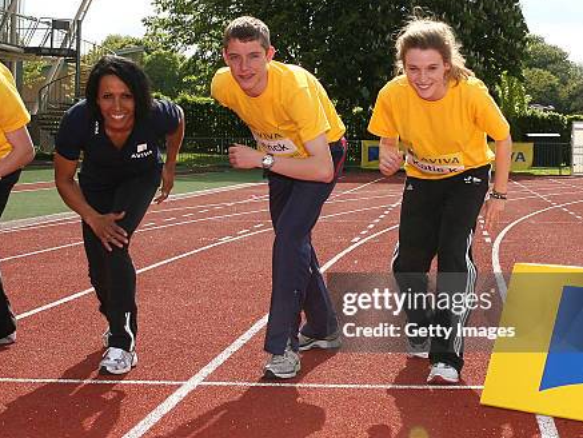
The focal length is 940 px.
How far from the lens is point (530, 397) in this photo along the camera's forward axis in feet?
15.1

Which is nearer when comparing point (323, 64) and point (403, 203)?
point (403, 203)

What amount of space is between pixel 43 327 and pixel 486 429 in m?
3.43

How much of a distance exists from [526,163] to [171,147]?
33.4 m

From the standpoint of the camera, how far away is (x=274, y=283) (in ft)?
17.1

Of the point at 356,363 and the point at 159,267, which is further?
the point at 159,267

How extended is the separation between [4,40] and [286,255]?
3004cm

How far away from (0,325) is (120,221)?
4.29 ft

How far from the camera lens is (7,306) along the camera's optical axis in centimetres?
599

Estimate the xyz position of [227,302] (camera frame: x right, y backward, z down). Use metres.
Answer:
(-0.52, -7.65, 0.68)

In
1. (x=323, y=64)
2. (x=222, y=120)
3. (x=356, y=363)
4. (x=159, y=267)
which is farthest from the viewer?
(x=222, y=120)

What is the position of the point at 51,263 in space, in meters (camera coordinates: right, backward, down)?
(-2.51, -9.72, 0.47)

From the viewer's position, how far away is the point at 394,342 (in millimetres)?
6102

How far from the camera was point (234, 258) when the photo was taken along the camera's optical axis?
34.2ft

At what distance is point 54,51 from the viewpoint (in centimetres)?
3468

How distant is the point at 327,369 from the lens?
215 inches

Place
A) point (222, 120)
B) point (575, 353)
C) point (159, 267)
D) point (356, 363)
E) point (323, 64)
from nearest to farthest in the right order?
point (575, 353) → point (356, 363) → point (159, 267) → point (323, 64) → point (222, 120)

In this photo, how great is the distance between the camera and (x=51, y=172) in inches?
1063

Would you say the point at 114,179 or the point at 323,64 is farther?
the point at 323,64

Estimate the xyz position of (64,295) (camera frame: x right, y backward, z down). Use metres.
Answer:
(-1.90, -7.81, 0.64)

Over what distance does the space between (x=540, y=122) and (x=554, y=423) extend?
43.5 m

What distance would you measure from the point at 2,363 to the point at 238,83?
219cm

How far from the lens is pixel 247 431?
4243 millimetres
